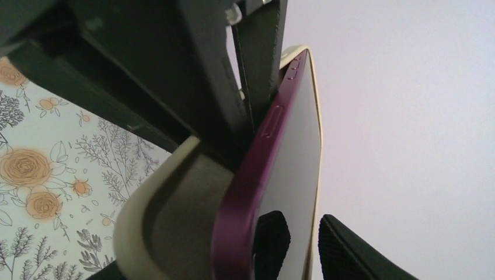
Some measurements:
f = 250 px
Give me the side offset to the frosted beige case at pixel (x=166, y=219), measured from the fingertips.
Measured left/right from the fingertips, the frosted beige case at pixel (x=166, y=219) sits 0.8 in left.
